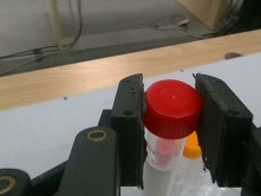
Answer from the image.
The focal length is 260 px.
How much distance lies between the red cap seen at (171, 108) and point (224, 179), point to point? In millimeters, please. 31 millimeters
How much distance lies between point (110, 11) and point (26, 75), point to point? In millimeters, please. 1818 millimeters
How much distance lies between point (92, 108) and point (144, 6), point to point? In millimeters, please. 2047 millimeters
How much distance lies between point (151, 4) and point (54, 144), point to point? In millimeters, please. 2183 millimeters
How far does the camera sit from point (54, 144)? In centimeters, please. 32.0 centimeters
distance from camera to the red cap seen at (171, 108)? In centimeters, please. 9.7 centimeters
